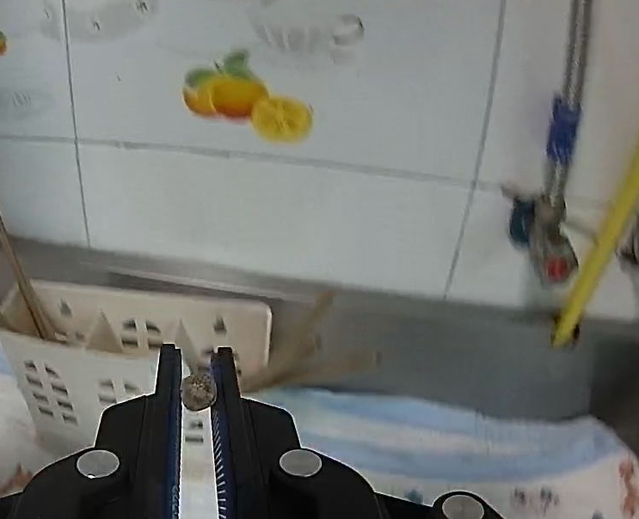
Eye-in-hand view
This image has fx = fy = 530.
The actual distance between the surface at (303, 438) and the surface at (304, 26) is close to 0.34 m.
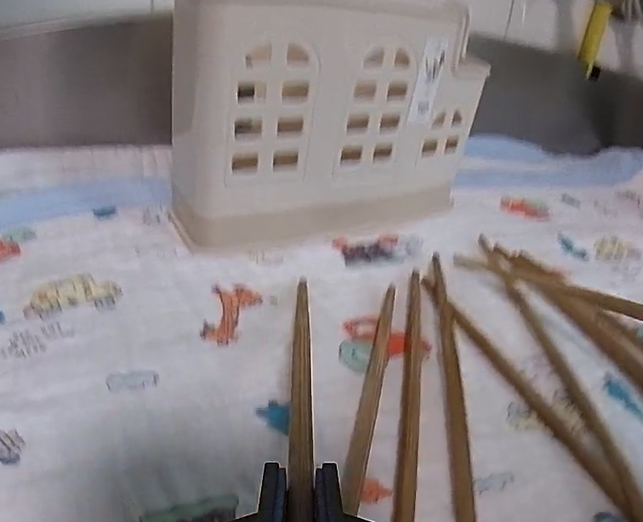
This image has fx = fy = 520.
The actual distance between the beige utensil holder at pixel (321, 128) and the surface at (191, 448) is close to 0.17 m.
